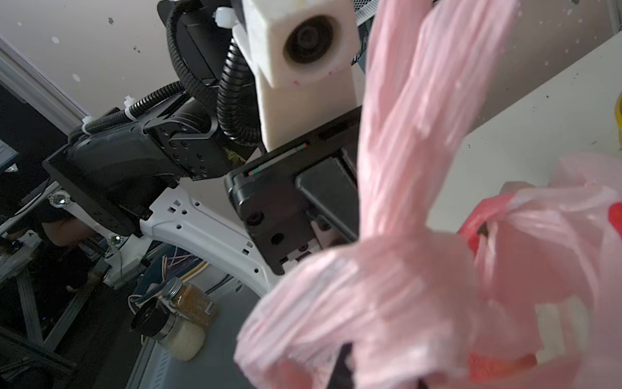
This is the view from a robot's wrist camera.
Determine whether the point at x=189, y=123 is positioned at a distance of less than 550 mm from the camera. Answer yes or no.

Yes

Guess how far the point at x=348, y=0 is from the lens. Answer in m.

0.10

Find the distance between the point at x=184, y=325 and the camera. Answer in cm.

77

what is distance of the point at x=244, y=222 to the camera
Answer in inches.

6

